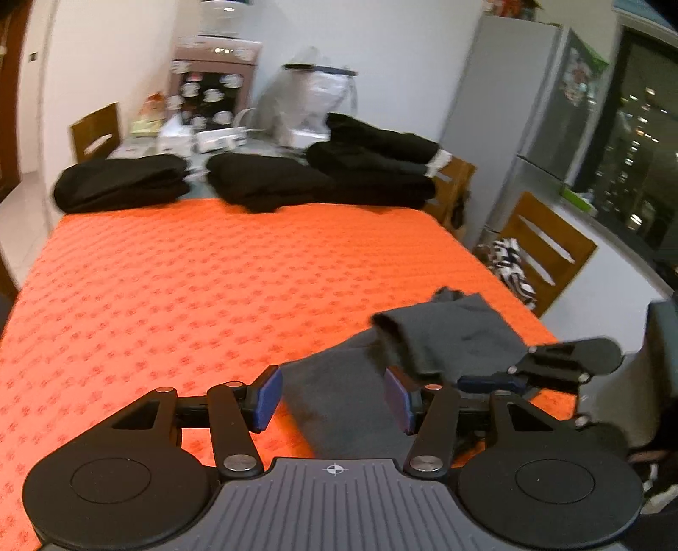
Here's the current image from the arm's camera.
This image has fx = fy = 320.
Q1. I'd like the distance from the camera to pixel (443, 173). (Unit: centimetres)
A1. The camera is 126.5 centimetres from pixel (443, 173).

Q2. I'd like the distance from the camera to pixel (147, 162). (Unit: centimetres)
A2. The camera is 49.3 centimetres from pixel (147, 162).

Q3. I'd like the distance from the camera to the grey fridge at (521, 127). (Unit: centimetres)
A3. The camera is 110.6 centimetres from the grey fridge at (521, 127).

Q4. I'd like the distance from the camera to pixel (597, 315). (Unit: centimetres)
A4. The camera is 131.1 centimetres from pixel (597, 315).

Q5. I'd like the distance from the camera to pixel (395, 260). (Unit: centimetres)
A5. The camera is 53.5 centimetres from pixel (395, 260).

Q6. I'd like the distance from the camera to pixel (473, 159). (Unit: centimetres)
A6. The camera is 138.0 centimetres from pixel (473, 159).

